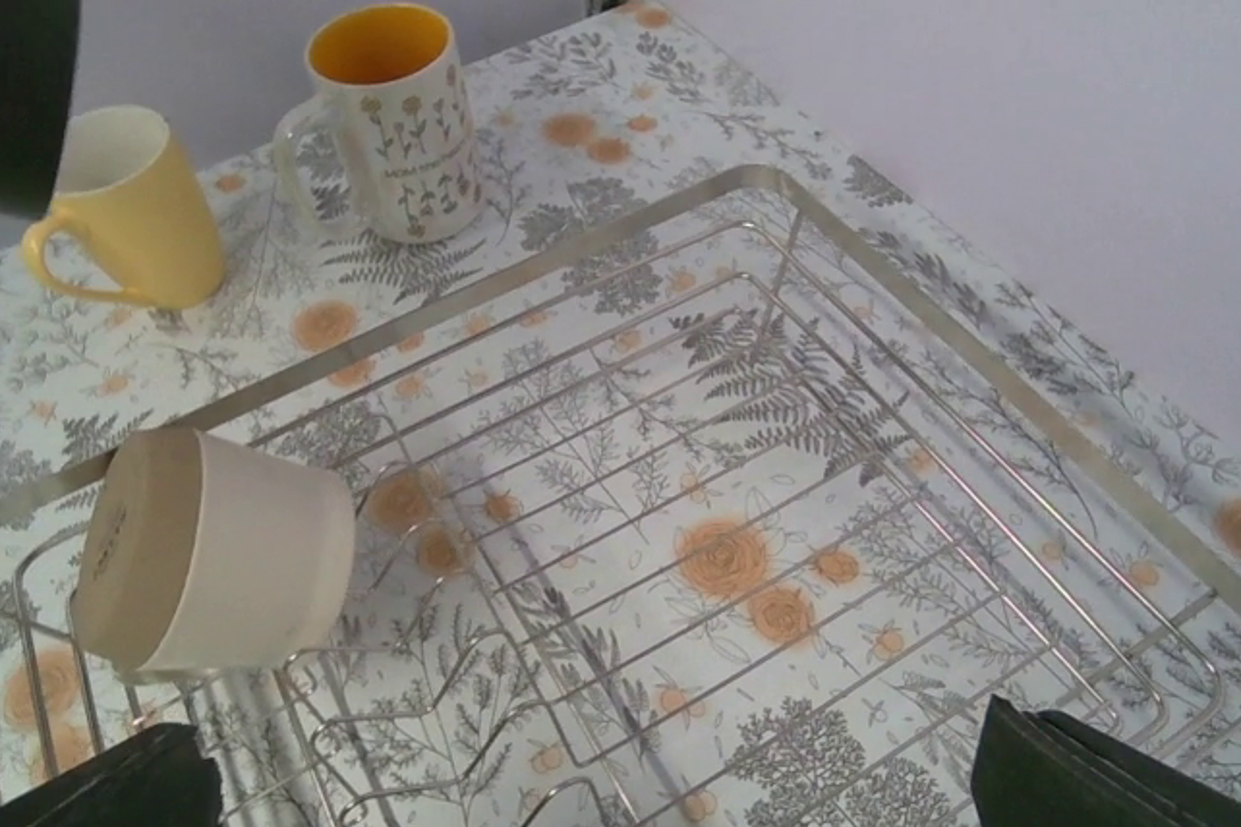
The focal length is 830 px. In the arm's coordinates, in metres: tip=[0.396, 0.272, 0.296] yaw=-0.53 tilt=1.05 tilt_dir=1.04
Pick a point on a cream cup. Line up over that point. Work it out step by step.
Cream cup: at (207, 549)
Where the gripper would land: below the image
Gap right in the image ≈ -0.144 m
Gap up in the image ≈ 0.115 m
Image right, in the arm's axes = (cos(yaw), sin(yaw)) = (cos(-0.53), sin(-0.53)) = (0.863, -0.506)
Image up, in the arm's axes = (-sin(yaw), cos(yaw)) = (0.506, 0.863)
Move = gap right * image right + gap up * image up = -0.144 * (0.863, -0.506) + 0.115 * (0.506, 0.863) = (-0.066, 0.172) m
Goal = tip + move = (0.396, 0.272) + (-0.066, 0.172) = (0.330, 0.444) m
Distance to move = sqrt((-0.066)^2 + 0.172^2) = 0.184 m
Lined up before moving (within 0.02 m)? 0.184 >= 0.02, so no
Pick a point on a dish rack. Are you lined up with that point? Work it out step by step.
Dish rack: at (1027, 410)
Where the gripper would land: below the image
Gap right in the image ≈ 0.163 m
Gap up in the image ≈ 0.185 m
Image right, in the arm's axes = (cos(yaw), sin(yaw)) = (cos(-0.53), sin(-0.53)) = (0.863, -0.506)
Image up, in the arm's axes = (-sin(yaw), cos(yaw)) = (0.506, 0.863)
Move = gap right * image right + gap up * image up = 0.163 * (0.863, -0.506) + 0.185 * (0.506, 0.863) = (0.234, 0.077) m
Goal = tip + move = (0.396, 0.272) + (0.234, 0.077) = (0.630, 0.349) m
Distance to move = sqrt(0.234^2 + 0.077^2) = 0.246 m
Lined up (within 0.02 m)? 0.246 >= 0.02, so no
